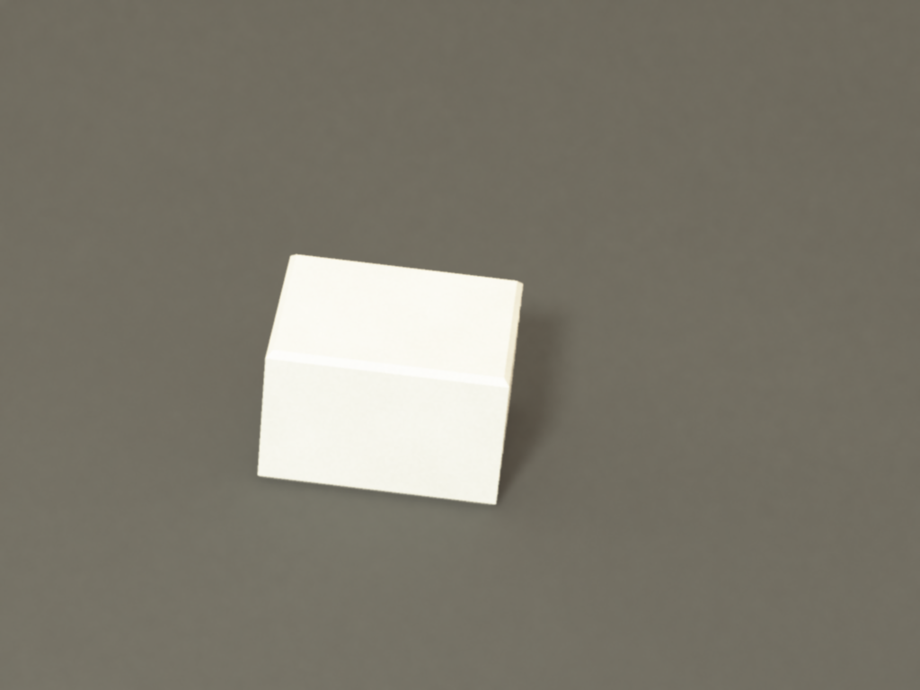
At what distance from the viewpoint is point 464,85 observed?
0.797 meters

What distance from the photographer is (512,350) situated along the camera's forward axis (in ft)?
2.144

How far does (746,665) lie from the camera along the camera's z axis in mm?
626

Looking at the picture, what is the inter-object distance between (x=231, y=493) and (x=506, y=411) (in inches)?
2.18

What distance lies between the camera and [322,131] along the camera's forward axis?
0.773 meters

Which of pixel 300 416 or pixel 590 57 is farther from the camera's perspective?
pixel 590 57

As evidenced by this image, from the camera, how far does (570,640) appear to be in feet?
2.058

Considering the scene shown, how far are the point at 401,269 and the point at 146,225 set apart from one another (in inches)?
3.28

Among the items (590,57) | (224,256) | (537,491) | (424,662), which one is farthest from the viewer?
(590,57)

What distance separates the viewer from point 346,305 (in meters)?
0.660

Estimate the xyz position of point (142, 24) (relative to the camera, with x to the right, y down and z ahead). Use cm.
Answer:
(-7.4, -7.5, 80.8)

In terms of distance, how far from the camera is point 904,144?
79.2 cm

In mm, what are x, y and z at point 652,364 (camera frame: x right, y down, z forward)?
(39, 4, 706)

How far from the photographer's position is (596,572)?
2.116ft

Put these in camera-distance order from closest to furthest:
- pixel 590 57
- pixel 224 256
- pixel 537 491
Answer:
pixel 537 491 → pixel 224 256 → pixel 590 57

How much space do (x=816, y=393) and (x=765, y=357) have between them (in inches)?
0.61

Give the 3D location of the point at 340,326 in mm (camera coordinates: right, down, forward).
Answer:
(-23, -3, 654)

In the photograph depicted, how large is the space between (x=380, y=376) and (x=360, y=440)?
1.5 cm

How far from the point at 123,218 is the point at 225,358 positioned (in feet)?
0.184

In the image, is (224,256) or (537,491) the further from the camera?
(224,256)

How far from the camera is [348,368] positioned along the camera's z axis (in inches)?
25.37

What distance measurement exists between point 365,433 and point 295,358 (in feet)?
0.068
